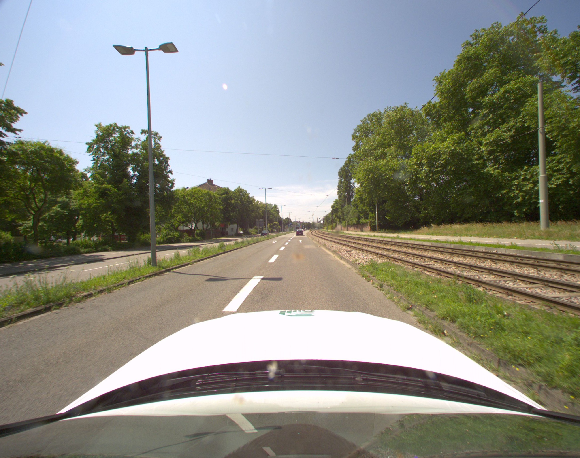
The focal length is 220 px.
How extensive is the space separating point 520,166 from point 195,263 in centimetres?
3312

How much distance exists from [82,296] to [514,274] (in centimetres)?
1054

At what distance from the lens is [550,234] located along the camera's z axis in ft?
41.6

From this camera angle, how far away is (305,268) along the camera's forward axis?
8.38 meters

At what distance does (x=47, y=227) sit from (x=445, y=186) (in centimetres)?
6679

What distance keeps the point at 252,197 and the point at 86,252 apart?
51.2 meters

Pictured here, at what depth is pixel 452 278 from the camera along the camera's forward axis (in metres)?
5.61

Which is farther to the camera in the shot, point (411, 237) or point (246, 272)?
point (411, 237)

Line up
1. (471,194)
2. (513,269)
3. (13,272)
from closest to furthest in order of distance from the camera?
(513,269) → (13,272) → (471,194)

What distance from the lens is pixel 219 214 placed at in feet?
143

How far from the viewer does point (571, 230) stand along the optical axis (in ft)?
39.1

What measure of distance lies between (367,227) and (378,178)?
16113 millimetres

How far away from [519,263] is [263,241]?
2402 centimetres

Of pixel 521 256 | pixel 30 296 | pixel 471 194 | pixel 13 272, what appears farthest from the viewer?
pixel 471 194

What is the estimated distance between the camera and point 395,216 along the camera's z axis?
36.4 meters

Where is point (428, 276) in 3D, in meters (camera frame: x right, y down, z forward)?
(3.25, 1.17, 5.24)

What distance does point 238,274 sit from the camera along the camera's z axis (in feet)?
25.2

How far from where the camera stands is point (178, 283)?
20.9 ft

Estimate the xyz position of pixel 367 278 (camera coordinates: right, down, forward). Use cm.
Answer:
(215, 148, 633)

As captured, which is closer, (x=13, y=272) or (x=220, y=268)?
(x=220, y=268)

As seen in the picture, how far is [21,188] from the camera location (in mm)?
15502

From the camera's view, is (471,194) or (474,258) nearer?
(474,258)

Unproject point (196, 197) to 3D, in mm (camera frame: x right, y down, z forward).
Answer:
(-15743, -4852, 35030)
